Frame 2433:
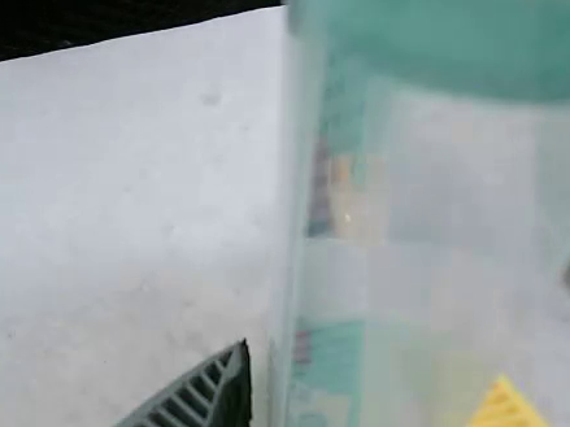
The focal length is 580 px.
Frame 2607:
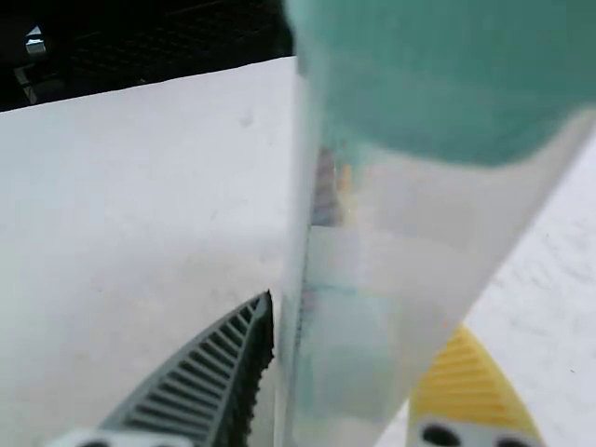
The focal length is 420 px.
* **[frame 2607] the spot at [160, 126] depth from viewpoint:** 39 cm
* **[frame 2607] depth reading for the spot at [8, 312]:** 26 cm
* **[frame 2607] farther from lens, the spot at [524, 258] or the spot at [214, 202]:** the spot at [214, 202]
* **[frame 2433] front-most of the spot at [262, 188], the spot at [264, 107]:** the spot at [262, 188]
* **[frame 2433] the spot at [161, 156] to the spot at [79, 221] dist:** 6 cm
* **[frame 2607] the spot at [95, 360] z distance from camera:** 24 cm
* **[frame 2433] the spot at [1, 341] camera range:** 27 cm
